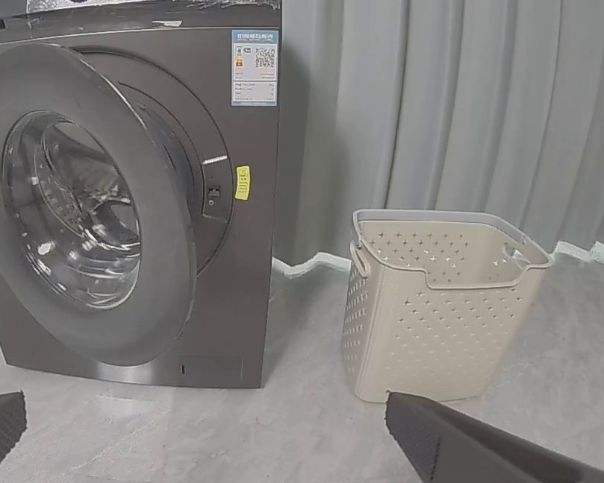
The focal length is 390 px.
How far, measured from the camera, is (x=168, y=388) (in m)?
0.799

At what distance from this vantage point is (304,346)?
99.0 centimetres

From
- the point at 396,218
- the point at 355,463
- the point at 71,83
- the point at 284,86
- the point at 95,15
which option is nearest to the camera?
the point at 71,83

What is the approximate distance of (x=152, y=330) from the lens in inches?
18.89

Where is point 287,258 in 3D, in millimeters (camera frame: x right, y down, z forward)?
(-48, 56, 1312)

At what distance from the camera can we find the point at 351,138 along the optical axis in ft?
3.914

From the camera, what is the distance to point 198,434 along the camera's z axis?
0.713m

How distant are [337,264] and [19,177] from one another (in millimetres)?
1050

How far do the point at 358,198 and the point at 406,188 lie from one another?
162 mm

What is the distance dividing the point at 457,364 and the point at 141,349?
0.629m

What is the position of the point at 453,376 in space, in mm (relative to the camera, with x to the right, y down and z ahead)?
(329, 286, 818)

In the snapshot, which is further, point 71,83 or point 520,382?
point 520,382

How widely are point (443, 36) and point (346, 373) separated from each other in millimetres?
972

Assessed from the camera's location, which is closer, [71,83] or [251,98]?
[71,83]

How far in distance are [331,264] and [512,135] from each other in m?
0.764

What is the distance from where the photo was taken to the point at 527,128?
4.145ft

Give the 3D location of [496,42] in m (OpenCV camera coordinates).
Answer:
(0.636, -0.593, 1.102)

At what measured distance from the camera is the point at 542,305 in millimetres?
1240

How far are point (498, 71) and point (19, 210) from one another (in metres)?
1.352

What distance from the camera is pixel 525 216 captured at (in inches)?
56.14

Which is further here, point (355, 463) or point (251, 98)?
point (355, 463)

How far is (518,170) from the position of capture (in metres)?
1.330

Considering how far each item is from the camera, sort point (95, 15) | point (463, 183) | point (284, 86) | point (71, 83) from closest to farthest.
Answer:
point (71, 83) < point (95, 15) < point (284, 86) < point (463, 183)
